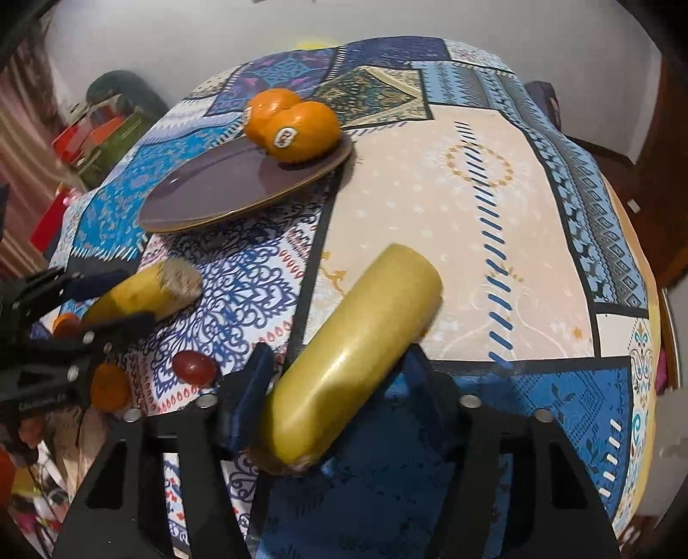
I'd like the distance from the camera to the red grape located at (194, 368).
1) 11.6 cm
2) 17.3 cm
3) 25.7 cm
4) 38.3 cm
1
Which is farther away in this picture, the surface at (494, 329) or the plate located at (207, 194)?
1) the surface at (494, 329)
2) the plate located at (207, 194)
2
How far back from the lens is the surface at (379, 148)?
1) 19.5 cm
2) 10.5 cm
1
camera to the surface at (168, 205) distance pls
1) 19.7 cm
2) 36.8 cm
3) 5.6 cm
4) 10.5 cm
1
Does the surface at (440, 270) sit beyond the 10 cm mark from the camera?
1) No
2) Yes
2
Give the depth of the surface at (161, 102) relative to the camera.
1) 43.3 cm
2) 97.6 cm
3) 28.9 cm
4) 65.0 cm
2
